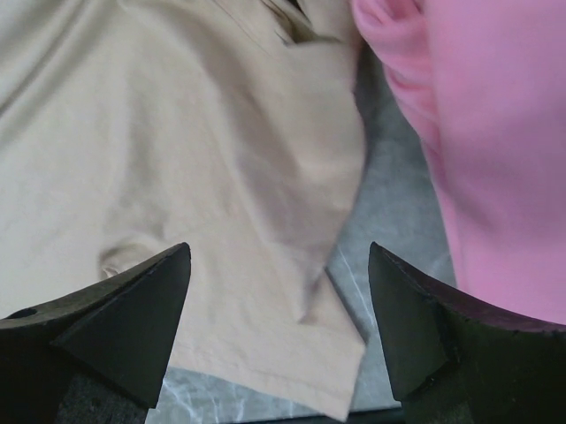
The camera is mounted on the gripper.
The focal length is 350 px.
**Question:** Is it true that the part of the tan cloth at (164,123) is anywhere but the right half of the image?
**Answer:** yes

**Question:** If the pink t-shirt at (476,66) must end up exactly halfway across the photo, which way does it travel, left or right?
**Answer:** left

